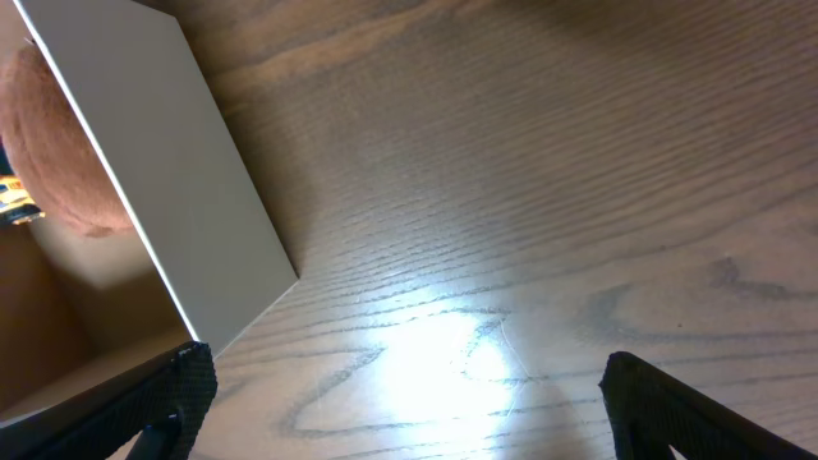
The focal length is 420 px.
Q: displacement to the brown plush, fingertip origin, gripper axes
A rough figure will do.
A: Left by 168 mm, up by 24 mm and forward by 118 mm
